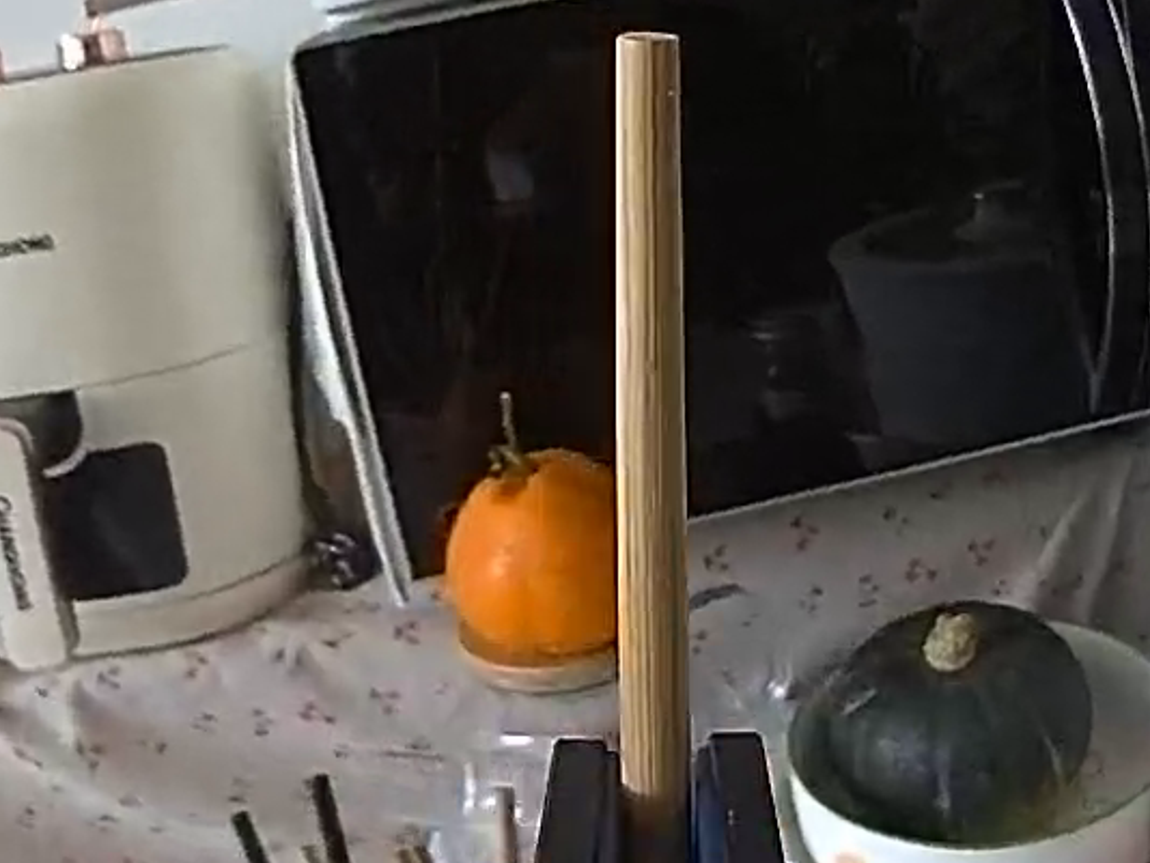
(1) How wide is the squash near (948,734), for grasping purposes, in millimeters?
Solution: approx. 105 millimeters
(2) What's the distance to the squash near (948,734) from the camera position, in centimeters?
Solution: approx. 44.9 centimeters
